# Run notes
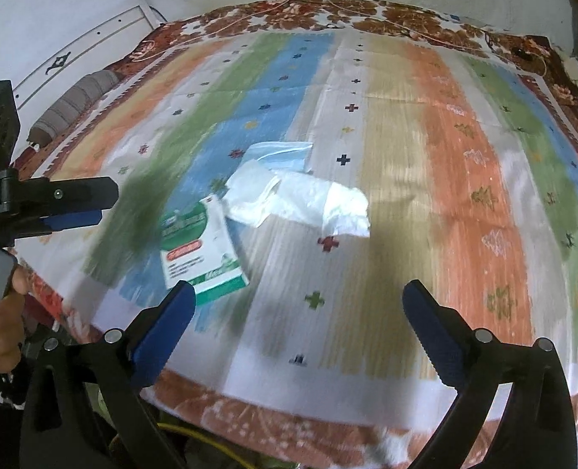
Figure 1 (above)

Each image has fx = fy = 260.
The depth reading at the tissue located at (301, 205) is 251 mm.
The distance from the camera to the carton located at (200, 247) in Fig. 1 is 223 mm.
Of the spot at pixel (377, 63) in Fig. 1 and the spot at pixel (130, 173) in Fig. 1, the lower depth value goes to the spot at pixel (130, 173) in Fig. 1.
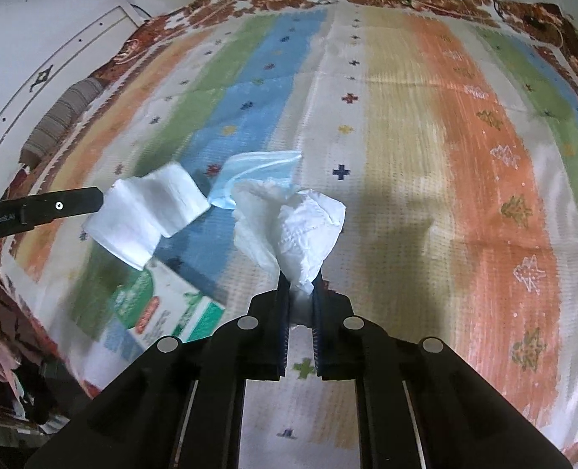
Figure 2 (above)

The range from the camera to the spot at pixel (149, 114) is 394 mm.
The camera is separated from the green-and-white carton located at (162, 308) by 180 mm.
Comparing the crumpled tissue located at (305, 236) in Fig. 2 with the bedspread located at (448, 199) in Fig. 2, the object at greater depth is the bedspread.
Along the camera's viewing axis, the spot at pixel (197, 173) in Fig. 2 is 283 mm out.
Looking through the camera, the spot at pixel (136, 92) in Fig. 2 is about 478 mm away.
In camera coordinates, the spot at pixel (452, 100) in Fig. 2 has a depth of 255 mm.
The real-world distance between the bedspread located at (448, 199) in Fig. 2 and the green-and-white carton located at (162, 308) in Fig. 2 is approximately 261 mm.
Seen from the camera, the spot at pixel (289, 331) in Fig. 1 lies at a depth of 199 mm.
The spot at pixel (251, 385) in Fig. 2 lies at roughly 164 mm from the camera.
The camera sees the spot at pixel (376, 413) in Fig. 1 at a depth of 152 mm.
